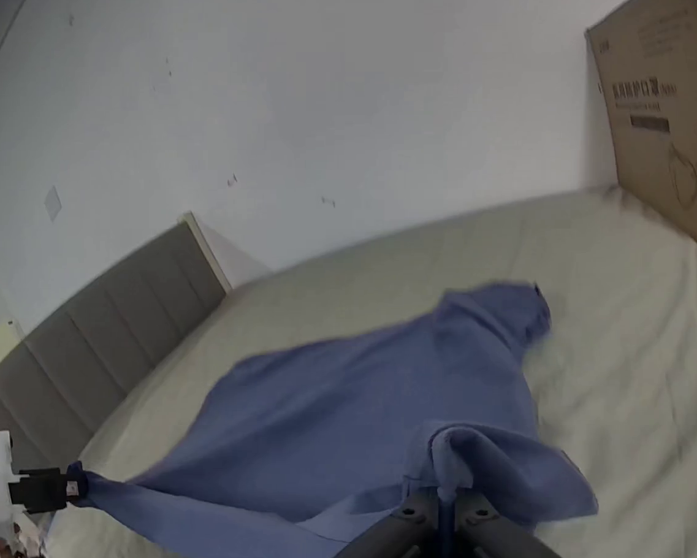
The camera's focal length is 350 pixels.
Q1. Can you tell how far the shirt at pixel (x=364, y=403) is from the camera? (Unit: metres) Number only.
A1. 0.386

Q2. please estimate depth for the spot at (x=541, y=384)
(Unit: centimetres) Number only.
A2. 31.0

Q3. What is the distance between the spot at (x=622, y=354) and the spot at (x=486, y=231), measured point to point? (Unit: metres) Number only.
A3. 0.560

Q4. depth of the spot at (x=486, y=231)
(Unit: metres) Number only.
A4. 0.811

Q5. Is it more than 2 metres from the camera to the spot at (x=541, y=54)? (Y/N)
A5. N.

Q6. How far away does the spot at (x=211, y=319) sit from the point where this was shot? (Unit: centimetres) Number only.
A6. 121.7

